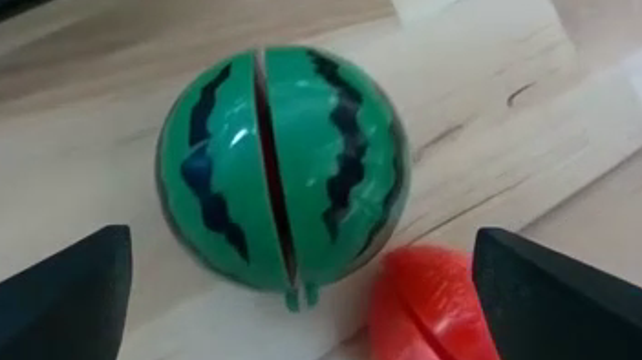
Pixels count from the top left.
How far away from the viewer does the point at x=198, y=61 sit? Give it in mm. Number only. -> 176
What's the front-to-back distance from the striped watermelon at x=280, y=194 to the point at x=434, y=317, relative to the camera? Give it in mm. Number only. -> 35
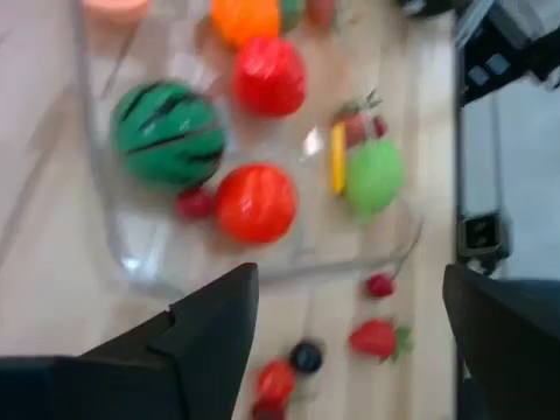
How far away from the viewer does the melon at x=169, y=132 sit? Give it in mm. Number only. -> 202
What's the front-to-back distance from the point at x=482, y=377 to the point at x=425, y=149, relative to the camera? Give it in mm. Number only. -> 342
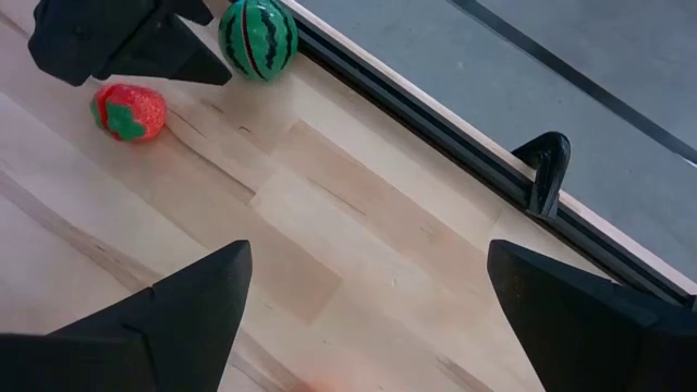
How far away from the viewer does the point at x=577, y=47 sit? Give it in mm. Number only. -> 1532
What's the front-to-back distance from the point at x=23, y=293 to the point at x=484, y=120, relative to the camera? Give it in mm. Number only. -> 1110
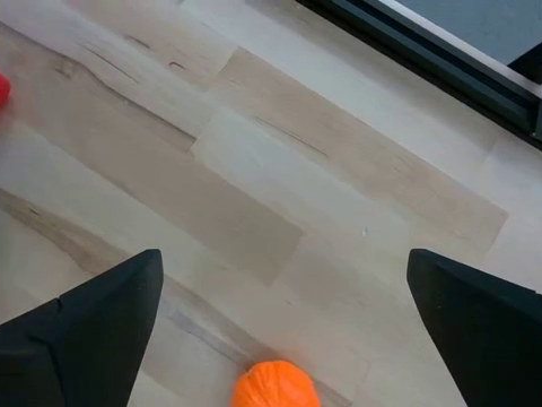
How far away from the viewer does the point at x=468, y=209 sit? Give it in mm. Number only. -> 255
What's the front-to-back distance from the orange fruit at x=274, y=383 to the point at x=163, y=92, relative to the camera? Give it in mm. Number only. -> 52
